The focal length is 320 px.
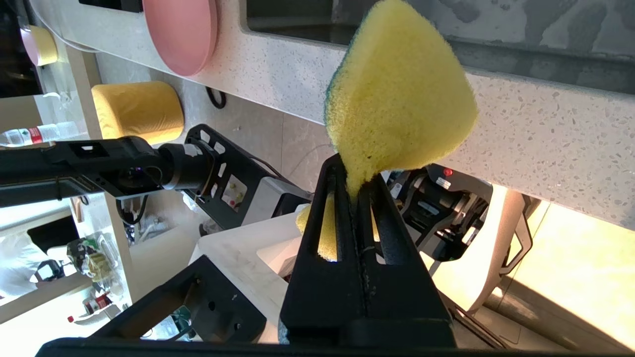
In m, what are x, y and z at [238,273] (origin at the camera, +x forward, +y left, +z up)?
(0.304, 0.075, -0.088)

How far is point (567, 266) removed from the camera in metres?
1.07

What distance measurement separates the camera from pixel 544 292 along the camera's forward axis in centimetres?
113.2

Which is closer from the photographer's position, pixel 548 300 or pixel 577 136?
pixel 577 136

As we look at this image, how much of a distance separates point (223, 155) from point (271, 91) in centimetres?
21.0

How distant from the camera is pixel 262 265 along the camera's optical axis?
33.1cm

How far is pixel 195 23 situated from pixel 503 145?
1.603 feet

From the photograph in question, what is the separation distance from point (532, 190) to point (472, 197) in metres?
0.81

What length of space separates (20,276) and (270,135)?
3.30 metres

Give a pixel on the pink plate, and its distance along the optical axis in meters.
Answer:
[181, 32], 0.555 meters

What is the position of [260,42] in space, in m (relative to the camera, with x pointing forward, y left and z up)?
(0.454, 0.082, 0.196)

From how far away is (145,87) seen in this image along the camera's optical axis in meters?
2.15

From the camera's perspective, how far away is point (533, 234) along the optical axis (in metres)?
1.11

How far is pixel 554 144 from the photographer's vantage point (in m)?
0.28

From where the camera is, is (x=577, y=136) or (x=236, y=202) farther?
(x=236, y=202)

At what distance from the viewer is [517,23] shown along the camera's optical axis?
0.42 metres

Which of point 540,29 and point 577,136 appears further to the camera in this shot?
point 540,29

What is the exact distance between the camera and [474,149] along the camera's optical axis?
12.60 inches
